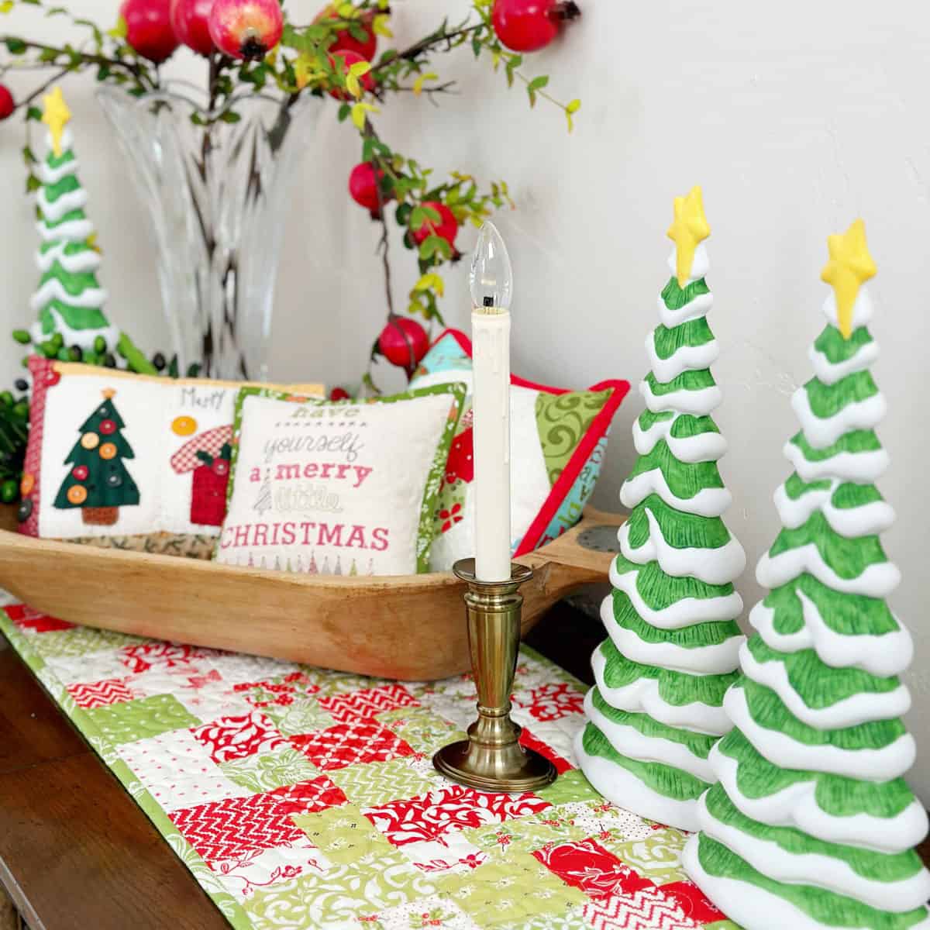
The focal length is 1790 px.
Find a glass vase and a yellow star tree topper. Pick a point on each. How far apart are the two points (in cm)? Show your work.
Glass vase: pixel (214, 212), depth ≈ 133.5 cm
Yellow star tree topper: pixel (848, 270), depth ≈ 78.6 cm
Gap across the image ≈ 37.0 cm
Depth gap = 133.5 − 78.6 = 54.9 cm
Straight-line distance = √(gap across the image² + depth gap²) = √(37.0² + 54.9²) = 66.2 cm
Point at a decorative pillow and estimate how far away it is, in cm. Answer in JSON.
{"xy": [129, 457], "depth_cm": 116.7}
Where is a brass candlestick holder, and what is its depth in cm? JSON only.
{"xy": [494, 687], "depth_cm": 94.0}
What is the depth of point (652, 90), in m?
1.089
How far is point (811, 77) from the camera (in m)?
0.967
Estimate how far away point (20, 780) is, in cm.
95.4
